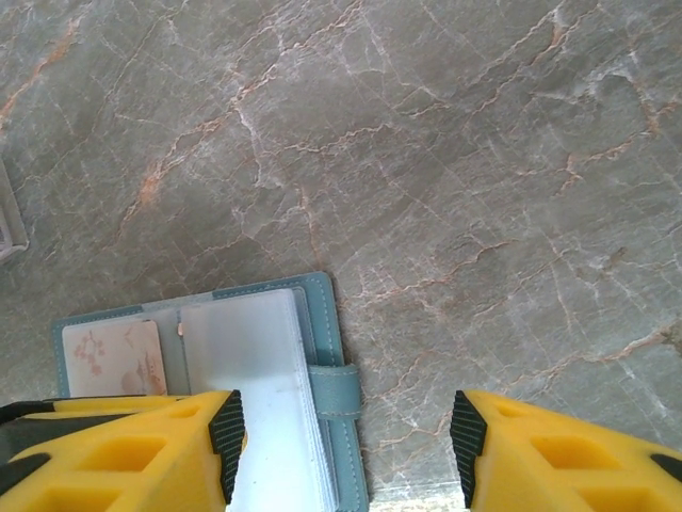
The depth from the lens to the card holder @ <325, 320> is 7.0 inches.
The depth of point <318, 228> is 7.3 inches.
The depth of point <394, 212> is 6.9 inches.
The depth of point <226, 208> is 7.8 inches.
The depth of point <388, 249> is 6.9 inches.
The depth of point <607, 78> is 6.1 inches.
